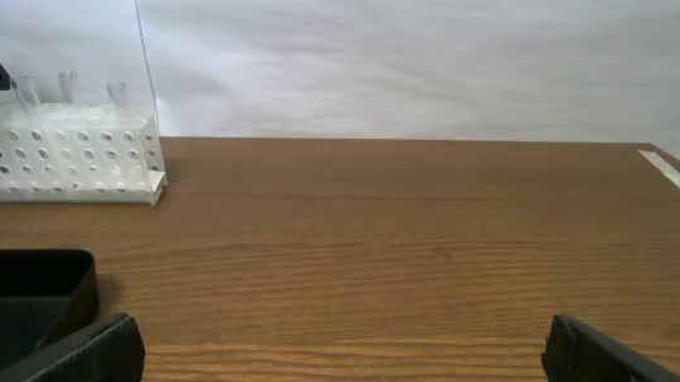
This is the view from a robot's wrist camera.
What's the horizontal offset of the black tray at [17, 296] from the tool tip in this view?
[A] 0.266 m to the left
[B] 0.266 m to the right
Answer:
A
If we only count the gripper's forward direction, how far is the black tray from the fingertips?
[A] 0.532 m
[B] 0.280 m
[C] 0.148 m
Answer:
C
